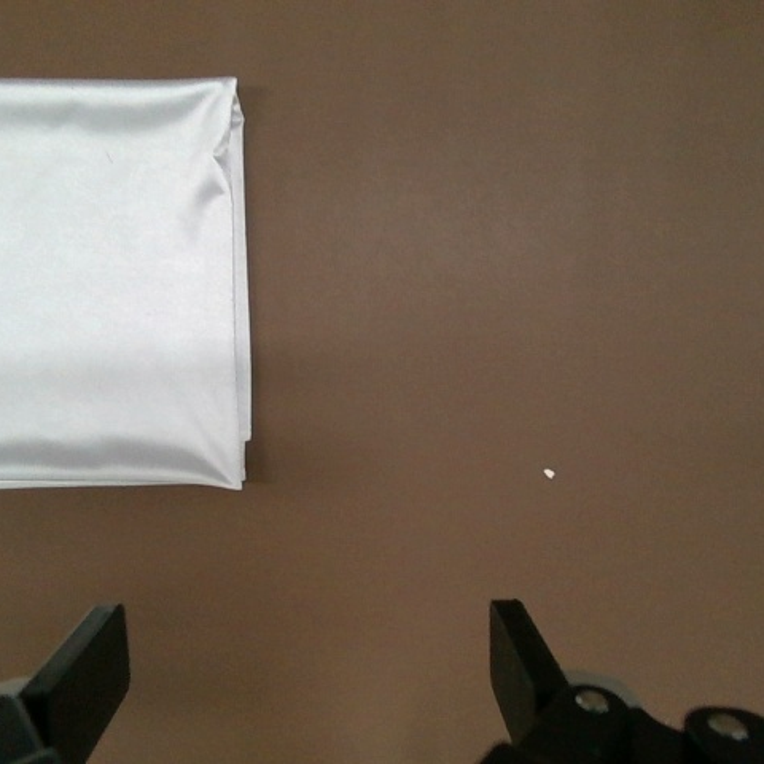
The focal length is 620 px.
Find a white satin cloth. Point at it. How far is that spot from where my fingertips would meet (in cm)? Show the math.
Where the fingertips would meet: at (310, 608), depth: about 16.4 cm
White satin cloth: at (45, 269), depth: about 52.9 cm
Ahead = object depth - fingertip depth = 52.9 - 16.4 = 36.5 cm
Right of the fingertips: about -25.3 cm
Down from the fingertips: about -15.9 cm
Total distance = sqrt(ahead^2 + right^2 + down^2) = sqrt(36.5^2 + (-25.3)^2 + (-15.9)^2) = 47.2 cm
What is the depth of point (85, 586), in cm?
57.9
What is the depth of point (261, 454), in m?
0.564
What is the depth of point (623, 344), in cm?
55.7
